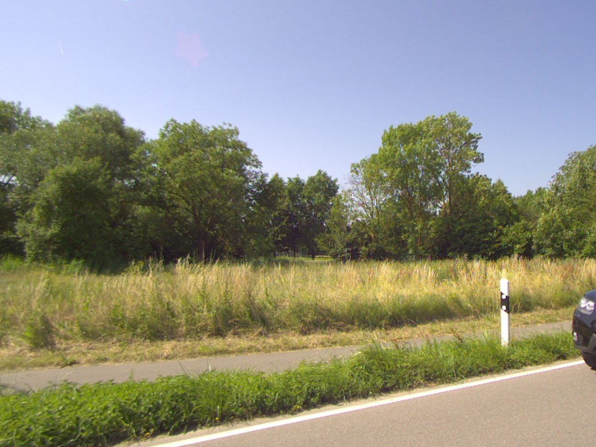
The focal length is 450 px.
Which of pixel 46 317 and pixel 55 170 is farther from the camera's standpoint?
pixel 55 170

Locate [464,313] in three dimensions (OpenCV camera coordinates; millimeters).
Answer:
(4265, 2220, 11169)

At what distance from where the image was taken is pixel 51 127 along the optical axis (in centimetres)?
3470

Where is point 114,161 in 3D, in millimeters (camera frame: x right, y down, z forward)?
(-14380, -4676, 37729)

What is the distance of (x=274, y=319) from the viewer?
9.76 meters

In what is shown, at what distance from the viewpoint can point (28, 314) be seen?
872 cm

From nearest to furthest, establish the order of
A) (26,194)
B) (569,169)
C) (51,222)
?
(51,222) → (26,194) → (569,169)

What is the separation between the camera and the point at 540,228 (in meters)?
41.7

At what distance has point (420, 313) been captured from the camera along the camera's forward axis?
1080cm

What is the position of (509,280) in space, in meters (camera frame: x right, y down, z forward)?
(6.29, 1.62, 12.90)

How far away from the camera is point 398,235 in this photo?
5089 cm

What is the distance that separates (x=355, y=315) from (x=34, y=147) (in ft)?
109

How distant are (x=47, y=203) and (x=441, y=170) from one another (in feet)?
137

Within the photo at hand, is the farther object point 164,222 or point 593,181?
point 593,181

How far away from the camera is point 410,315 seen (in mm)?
10626

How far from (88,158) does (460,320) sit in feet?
96.7

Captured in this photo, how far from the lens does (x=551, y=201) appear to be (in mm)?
48427

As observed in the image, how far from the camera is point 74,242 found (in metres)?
32.5

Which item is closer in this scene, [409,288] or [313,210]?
[409,288]

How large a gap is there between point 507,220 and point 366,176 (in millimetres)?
15336

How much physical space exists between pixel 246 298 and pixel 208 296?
2.63 ft

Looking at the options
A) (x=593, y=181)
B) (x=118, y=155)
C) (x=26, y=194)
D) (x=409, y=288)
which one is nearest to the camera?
(x=409, y=288)

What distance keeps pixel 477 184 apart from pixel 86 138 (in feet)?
117
